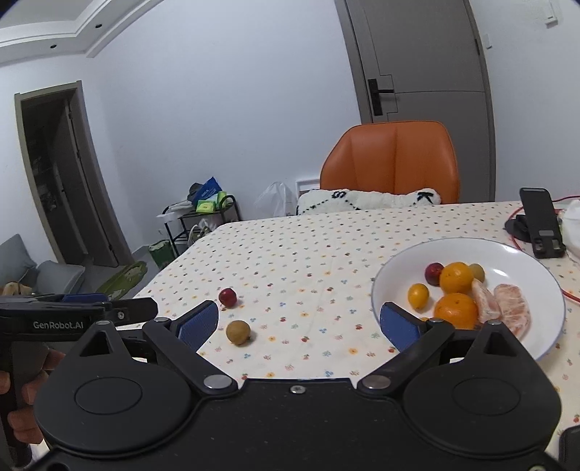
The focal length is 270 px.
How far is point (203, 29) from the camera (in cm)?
144.2
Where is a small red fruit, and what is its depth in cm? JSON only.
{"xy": [227, 297], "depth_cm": 33.2}
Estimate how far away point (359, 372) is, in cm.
21.1
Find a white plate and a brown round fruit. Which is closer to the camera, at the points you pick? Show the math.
White plate: pixel (515, 253), depth ~ 23.9 cm
Brown round fruit: pixel (238, 332), depth ~ 26.6 cm
Compare the depths: 23.9 < 26.6
Closer to the camera: white plate
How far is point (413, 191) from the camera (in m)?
0.761
